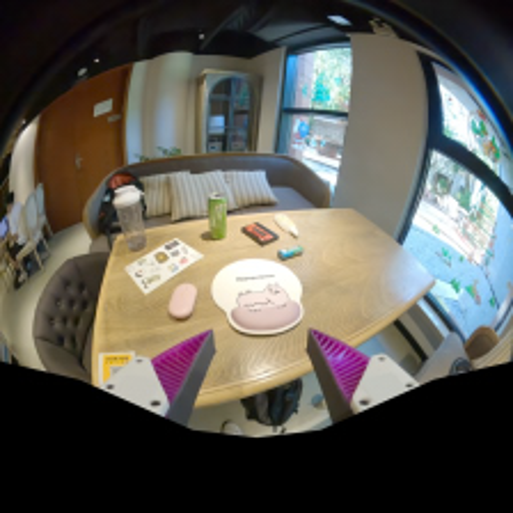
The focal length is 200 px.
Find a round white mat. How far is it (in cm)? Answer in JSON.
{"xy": [253, 282], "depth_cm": 52.0}
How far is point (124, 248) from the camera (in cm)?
60.0
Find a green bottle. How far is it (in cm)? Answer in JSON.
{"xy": [218, 216], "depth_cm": 62.3}
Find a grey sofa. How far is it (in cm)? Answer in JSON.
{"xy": [291, 175], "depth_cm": 173.6}
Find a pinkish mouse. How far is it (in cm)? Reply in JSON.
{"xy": [184, 301], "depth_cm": 43.1}
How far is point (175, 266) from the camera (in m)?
0.549
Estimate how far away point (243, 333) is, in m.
0.402
